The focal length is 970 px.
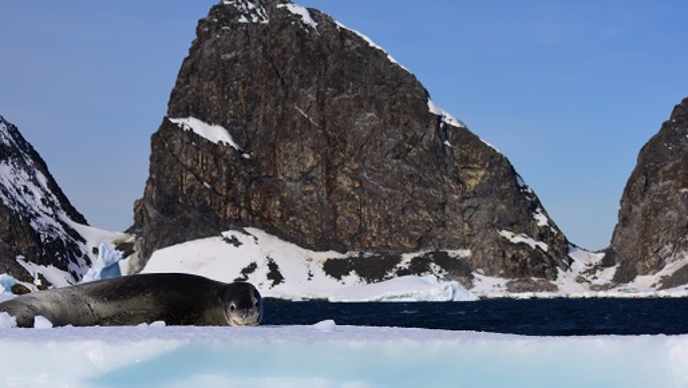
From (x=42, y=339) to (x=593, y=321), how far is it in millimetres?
50819

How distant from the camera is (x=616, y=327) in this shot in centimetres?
4839

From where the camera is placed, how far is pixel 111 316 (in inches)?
600

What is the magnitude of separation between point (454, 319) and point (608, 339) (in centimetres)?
5421

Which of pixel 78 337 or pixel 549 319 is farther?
pixel 549 319

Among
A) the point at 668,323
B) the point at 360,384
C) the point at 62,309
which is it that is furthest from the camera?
the point at 668,323

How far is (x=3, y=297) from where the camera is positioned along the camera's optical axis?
19756mm

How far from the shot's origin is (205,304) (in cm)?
1548

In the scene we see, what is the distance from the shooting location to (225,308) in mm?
15255

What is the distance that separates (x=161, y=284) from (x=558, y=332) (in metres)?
29.0

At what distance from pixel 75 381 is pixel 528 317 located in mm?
56011

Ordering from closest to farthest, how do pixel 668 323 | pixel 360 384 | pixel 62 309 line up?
pixel 360 384 → pixel 62 309 → pixel 668 323

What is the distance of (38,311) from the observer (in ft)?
48.2

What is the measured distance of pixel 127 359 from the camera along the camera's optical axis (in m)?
8.62

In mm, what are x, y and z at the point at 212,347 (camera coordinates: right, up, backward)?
(-1177, -1369, -8737)

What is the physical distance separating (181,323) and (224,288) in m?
0.86

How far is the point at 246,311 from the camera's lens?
49.3 feet

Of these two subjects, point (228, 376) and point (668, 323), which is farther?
point (668, 323)

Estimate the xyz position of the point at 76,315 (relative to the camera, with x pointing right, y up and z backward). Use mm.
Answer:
(-4128, -1872, -15162)

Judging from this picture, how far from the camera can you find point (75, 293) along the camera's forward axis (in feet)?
50.6

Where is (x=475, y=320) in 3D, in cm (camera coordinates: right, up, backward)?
(796, -763, -5858)

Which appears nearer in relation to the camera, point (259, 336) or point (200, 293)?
point (259, 336)

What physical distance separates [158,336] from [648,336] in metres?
4.56
